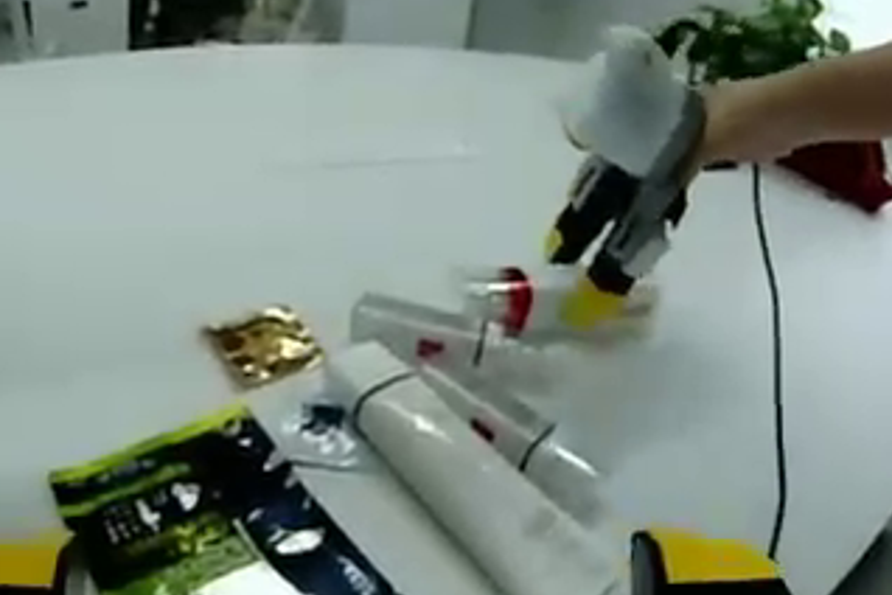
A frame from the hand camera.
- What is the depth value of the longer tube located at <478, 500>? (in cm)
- 26.8 centimetres, roughly.
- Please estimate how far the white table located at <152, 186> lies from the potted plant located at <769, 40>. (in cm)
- 99.2 centimetres or so.
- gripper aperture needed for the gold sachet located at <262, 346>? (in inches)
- Maybe 2.5 inches.
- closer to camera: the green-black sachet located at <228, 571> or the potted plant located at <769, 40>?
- Should be the green-black sachet.
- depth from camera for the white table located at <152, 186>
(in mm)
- Somewhere near 551 millimetres.
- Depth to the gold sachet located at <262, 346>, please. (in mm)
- I'd say 374 millimetres.
